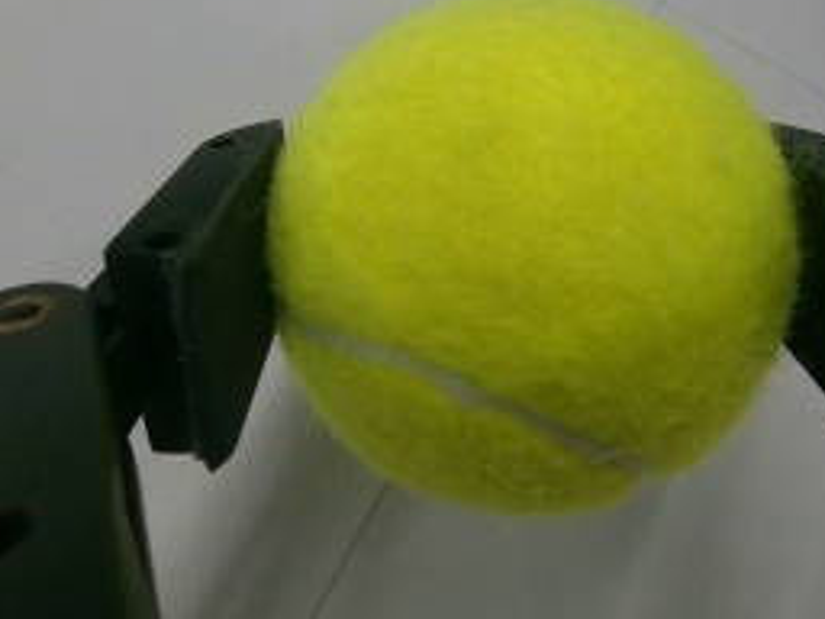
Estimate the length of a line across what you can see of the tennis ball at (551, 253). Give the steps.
True size ≈ 6.8 cm
Opposite edges: (269, 253), (797, 253)
Size in the image = 797 − 269 = 528 px
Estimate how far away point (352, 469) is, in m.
0.127
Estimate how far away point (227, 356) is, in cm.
8.5
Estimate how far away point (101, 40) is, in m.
0.148
